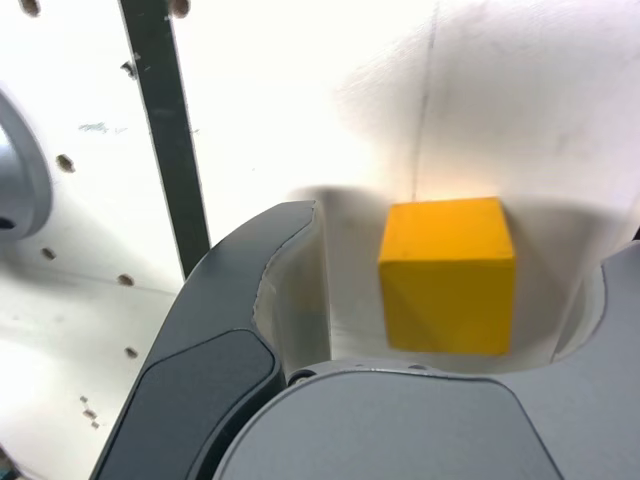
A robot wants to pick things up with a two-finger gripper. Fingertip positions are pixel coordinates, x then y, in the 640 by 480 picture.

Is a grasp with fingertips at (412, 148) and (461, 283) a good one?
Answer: No

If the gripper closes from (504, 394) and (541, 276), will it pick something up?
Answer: No

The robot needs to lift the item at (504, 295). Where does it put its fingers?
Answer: [[362, 257], [534, 256]]

